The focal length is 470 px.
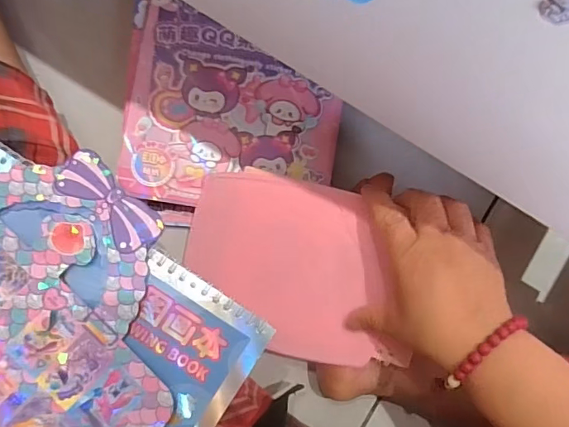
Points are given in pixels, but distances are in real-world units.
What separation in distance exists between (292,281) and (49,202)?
0.186 m

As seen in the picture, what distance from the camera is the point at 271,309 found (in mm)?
388

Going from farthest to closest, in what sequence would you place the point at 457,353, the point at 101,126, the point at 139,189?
the point at 101,126 > the point at 139,189 > the point at 457,353

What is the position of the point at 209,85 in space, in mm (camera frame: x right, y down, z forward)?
(-66, -113, 430)

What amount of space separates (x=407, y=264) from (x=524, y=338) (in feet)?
0.283

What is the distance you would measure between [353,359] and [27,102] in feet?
1.090

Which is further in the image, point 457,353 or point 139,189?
point 139,189

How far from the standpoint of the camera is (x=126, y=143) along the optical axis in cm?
42.9

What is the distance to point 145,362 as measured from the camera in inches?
11.06

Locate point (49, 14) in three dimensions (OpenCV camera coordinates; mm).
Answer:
(-227, -191, 481)

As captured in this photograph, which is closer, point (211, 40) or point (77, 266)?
point (77, 266)

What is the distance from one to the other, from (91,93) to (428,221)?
351 mm

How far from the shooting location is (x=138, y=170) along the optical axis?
42.6cm

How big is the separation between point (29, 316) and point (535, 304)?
437mm

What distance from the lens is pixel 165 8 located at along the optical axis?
44.0cm

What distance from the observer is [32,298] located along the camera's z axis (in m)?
0.287

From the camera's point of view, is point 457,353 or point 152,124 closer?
point 457,353

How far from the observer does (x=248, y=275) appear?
39.3 centimetres

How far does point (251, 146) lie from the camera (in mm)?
424

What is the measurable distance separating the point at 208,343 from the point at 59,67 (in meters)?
0.336

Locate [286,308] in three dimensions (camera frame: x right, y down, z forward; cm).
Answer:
(0.2, 8.0, 38.5)

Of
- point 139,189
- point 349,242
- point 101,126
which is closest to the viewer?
point 349,242

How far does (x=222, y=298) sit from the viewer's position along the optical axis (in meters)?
0.296
